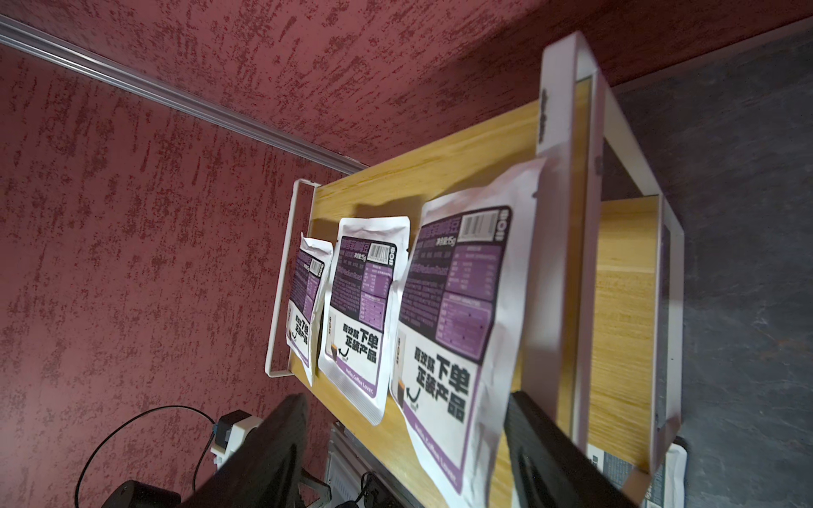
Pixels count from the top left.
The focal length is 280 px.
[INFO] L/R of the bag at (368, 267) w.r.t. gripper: Left.
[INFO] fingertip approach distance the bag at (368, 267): 11.1 cm.
